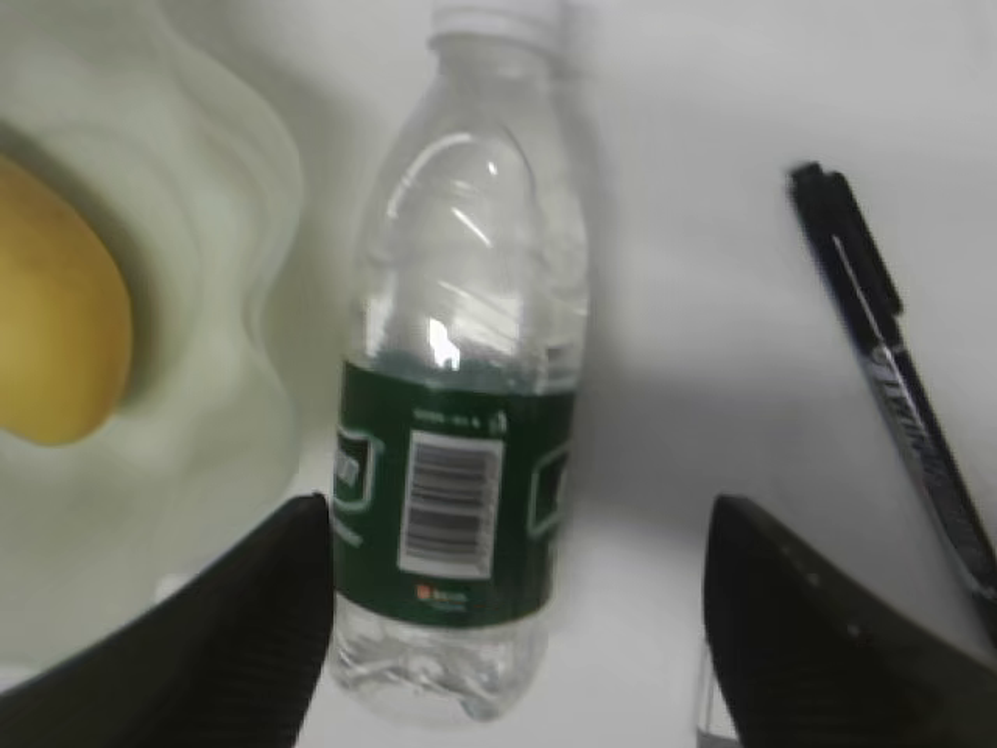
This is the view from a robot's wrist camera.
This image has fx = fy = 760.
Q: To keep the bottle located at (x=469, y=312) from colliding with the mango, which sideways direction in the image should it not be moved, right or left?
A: left
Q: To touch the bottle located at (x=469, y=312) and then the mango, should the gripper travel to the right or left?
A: left
